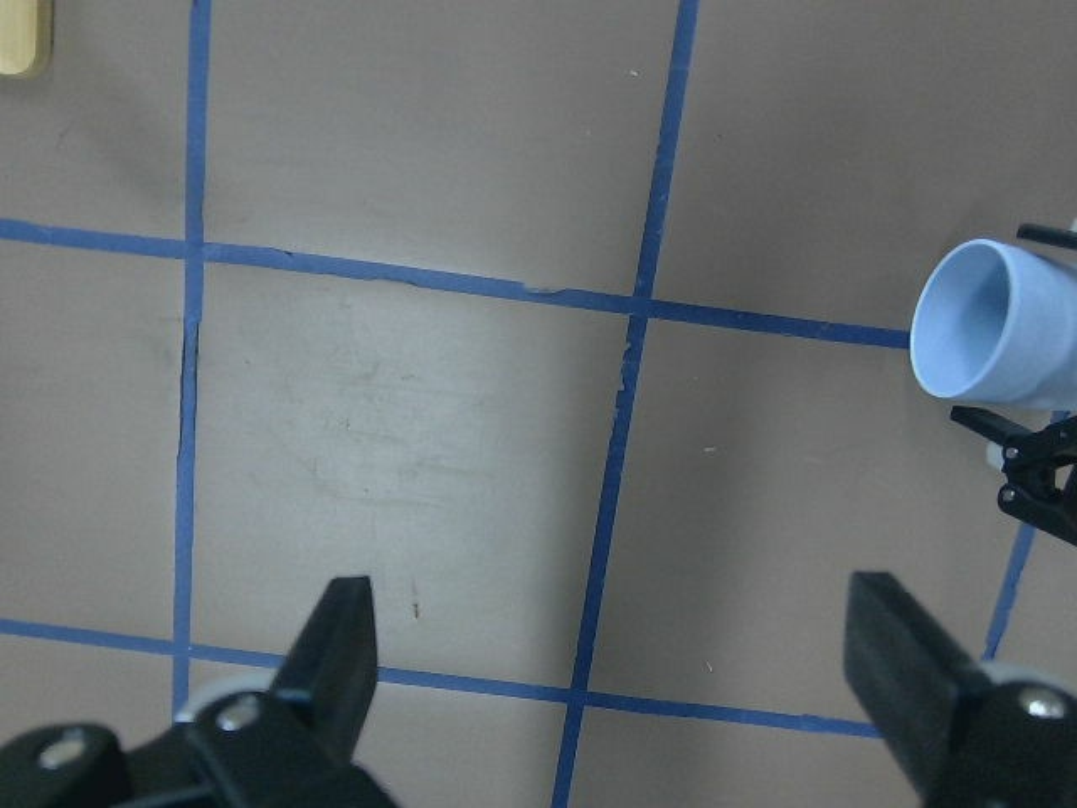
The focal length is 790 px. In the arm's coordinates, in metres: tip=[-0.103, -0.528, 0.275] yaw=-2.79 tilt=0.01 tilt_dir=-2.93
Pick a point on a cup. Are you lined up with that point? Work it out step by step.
Cup: pixel (985, 320)
Spot straight below the gripper: (578, 368)
Error right in the picture ≈ 0.204 m
Error up in the picture ≈ 0.025 m
Picture right, in the arm's axes = (cos(yaw), sin(yaw)) = (cos(-2.79), sin(-2.79)) = (-0.939, -0.344)
Picture up, in the arm's axes = (-sin(yaw), cos(yaw)) = (0.344, -0.939)
Move = error right * picture right + error up * picture up = 0.204 * (-0.939, -0.344) + 0.025 * (0.344, -0.939) = (-0.183, -0.094) m
New position = tip + move = (-0.103, -0.528) + (-0.183, -0.094) = (-0.286, -0.622) m
Distance to move = sqrt((-0.183)^2 + (-0.094)^2) = 0.206 m
Lined up (within 0.02 m)? 0.206 >= 0.02, so no
